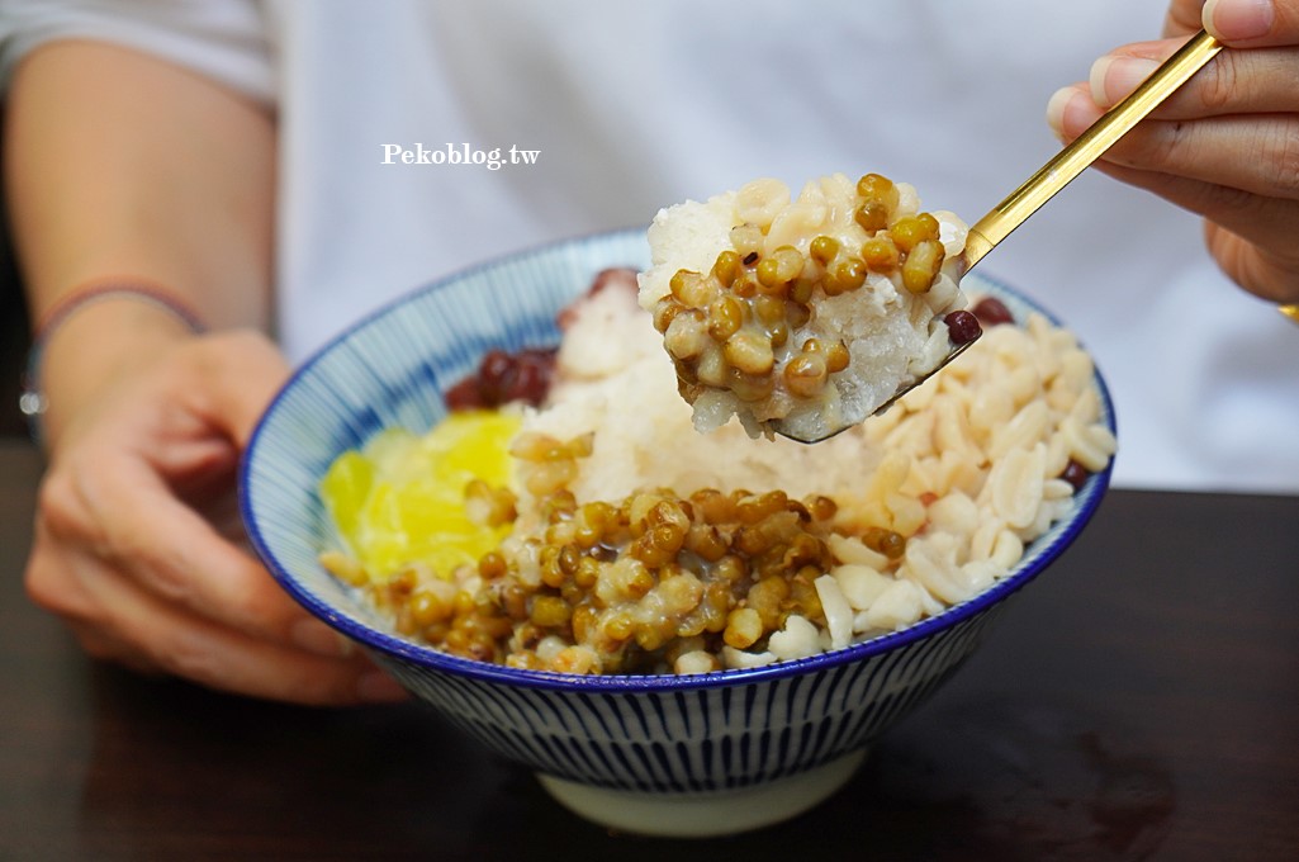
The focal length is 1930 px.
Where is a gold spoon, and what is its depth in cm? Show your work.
Pixel: (1061, 179)
Edges: (796, 440), (1213, 38)
Size in pixels = √((1213 - 796)² + (440 - 38)²) = 579 px
Physical size ≈ 10.8 cm
Distance = focal length · physical size / size in pixels = 1930 · 10.8 / 579 = 36.0 cm
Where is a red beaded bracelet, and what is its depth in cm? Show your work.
Pixel: (74, 304)
Edges: (18, 397), (153, 284)
Size in pixels = √((153 - 18)² + (397 - 284)²) = 176 px
Physical size ≈ 5.1 cm
Distance = focal length · physical size / size in pixels = 1930 · 5.1 / 176 = 55.9 cm
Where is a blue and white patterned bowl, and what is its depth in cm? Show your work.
Pixel: (592, 719)
Edges: (288, 388), (859, 758)
Size in pixels = √((859 - 288)² + (758 - 388)²) = 680 px
Physical size ≈ 13.5 cm
Distance = focal length · physical size / size in pixels = 1930 · 13.5 / 680 = 38.3 cm
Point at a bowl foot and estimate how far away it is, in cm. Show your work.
Pixel: (703, 804)
Edges: (565, 806), (856, 770)
Size in pixels = √((856 - 565)² + (806 - 770)²) = 293 px
Physical size ≈ 6.1 cm
Distance = focal length · physical size / size in pixels = 1930 · 6.1 / 293 = 40.2 cm
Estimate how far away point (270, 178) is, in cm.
66.7
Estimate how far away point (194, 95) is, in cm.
63.6
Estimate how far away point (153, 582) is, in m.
0.457
